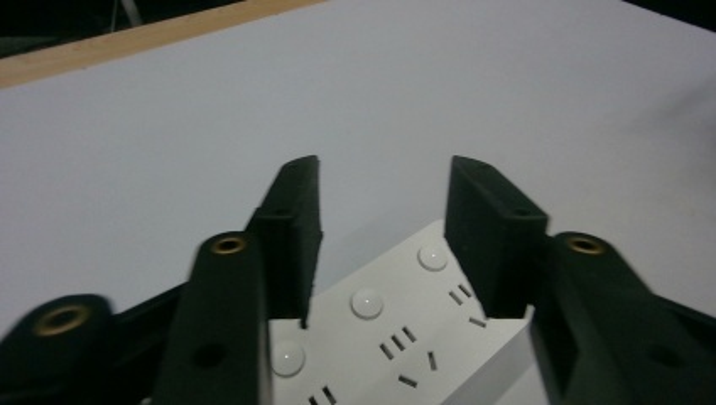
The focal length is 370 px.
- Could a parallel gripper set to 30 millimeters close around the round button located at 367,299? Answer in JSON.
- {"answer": true}
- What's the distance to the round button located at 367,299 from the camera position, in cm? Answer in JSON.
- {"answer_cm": 16.9}
